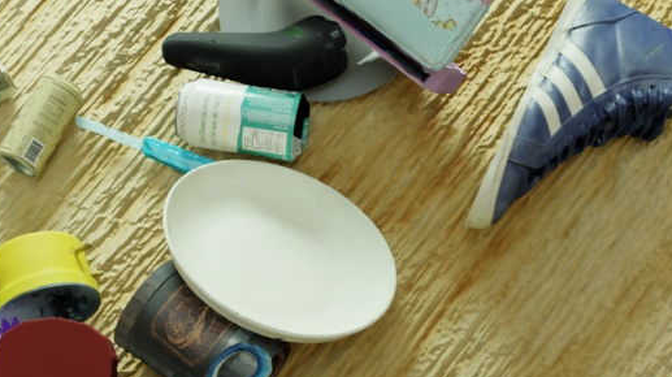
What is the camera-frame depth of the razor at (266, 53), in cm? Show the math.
Edge pixels: (164, 60), (346, 38)
True size across the line of sight ≈ 14.9 cm
Size in the image = √((346 − 164)² + (60 − 38)²) = 183 px
Focal length ≈ 1190 px
Distance from the camera = focal length × true size ÷ size in the image = 1190 × 14.9 ÷ 183 = 96.9 cm
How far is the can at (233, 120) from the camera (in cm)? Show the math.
Edge pixels: (175, 109), (308, 129)
True size across the line of sight ≈ 10.7 cm
Size in the image = √((308 − 175)² + (129 − 109)²) = 134 px
Distance from the camera = focal length × true size ÷ size in the image = 1190 × 10.7 ÷ 134 = 95.0 cm
